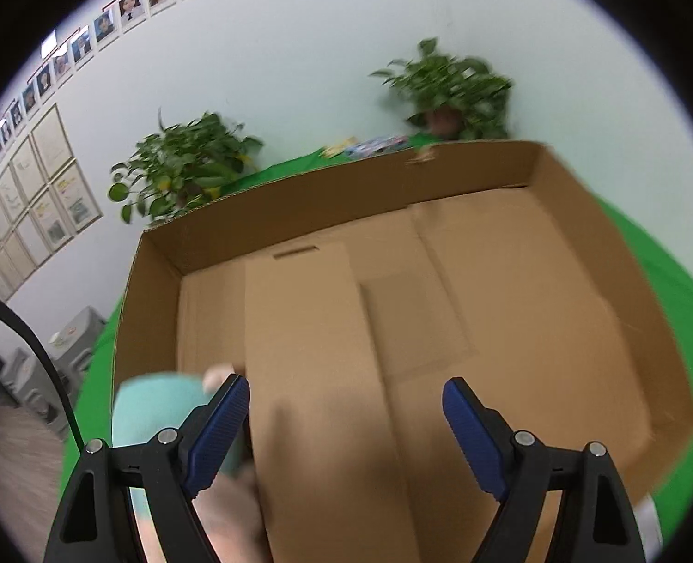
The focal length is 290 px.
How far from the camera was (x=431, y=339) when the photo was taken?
0.722ft

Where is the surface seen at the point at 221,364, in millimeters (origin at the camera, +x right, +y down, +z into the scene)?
(-109, 71, 225)

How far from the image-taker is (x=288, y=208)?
0.896 ft

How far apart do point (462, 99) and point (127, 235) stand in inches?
60.46

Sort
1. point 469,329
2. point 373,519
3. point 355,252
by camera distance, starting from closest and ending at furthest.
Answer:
1. point 373,519
2. point 469,329
3. point 355,252

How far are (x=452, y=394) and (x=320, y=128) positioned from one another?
1.14m

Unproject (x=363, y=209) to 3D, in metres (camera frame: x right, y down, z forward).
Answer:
(0.018, -0.076, 0.295)

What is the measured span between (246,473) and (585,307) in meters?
0.32

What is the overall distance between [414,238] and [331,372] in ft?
0.56

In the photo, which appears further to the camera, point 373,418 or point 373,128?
point 373,128

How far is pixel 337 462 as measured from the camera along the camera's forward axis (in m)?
0.13

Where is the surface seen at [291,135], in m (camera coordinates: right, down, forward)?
(-0.217, -0.587, 1.017)

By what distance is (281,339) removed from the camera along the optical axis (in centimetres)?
17.2

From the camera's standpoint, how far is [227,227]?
27.1 centimetres

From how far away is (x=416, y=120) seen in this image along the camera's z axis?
0.98m

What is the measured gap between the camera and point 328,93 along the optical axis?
928 mm

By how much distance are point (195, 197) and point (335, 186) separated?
631 mm

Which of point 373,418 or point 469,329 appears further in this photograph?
point 469,329

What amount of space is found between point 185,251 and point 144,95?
3.609 ft

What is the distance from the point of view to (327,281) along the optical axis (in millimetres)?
195

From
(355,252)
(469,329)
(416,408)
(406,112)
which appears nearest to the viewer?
(416,408)

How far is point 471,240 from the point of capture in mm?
267

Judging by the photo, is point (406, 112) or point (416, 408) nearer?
point (416, 408)
